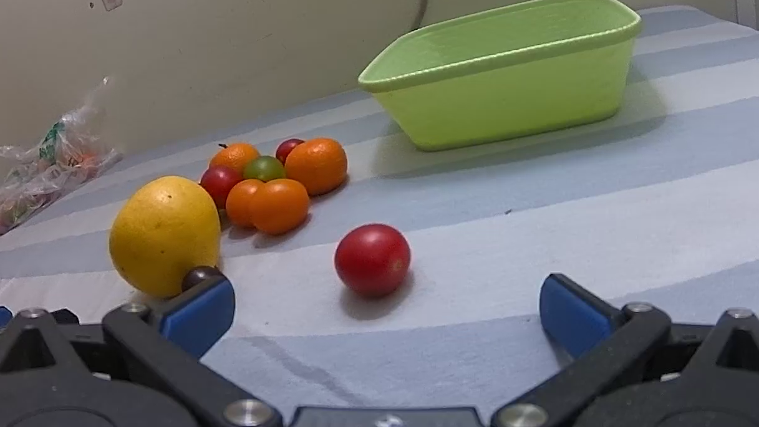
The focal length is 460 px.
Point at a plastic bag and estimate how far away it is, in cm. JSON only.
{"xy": [43, 169], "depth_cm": 55.6}
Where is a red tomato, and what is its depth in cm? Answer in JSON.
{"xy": [372, 259], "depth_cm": 17.6}
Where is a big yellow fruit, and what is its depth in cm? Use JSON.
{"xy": [165, 234], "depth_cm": 20.6}
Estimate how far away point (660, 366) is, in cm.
7.3
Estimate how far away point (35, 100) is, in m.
0.60
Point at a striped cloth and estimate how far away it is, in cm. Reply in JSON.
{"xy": [614, 219], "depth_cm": 17.4}
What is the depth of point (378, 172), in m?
0.29
